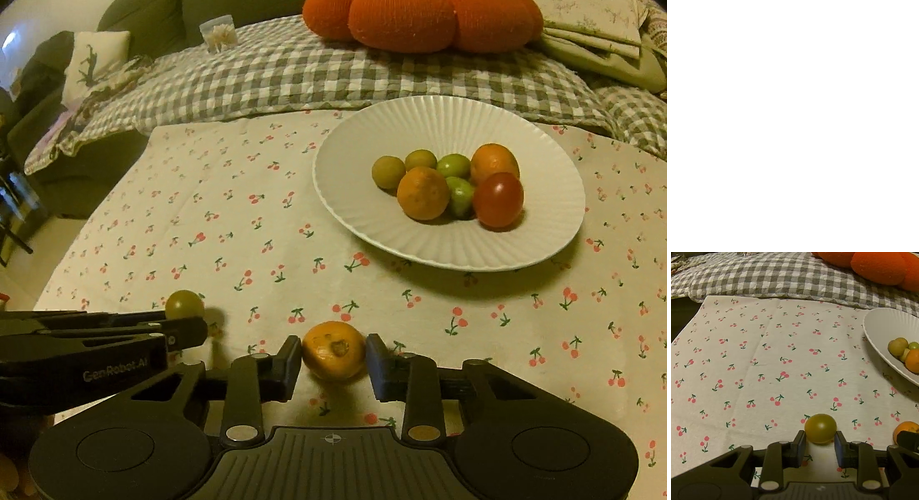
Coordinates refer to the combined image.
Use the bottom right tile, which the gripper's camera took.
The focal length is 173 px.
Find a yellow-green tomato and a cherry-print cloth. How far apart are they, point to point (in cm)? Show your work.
Yellow-green tomato: at (820, 428), depth ≈ 15.2 cm
Cherry-print cloth: at (753, 365), depth ≈ 22.6 cm
Gap across the image ≈ 11.7 cm
Depth gap = 22.6 − 15.2 = 7.4 cm
Distance = √(gap across the image² + depth gap²) = √(11.7² + 7.4²) = 13.8 cm
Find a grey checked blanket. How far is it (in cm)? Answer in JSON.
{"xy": [776, 274], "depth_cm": 31.5}
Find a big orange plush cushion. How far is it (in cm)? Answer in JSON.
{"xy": [869, 259], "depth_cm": 28.0}
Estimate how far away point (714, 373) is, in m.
0.21
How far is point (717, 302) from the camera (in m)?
0.30
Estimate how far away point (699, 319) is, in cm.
27.6
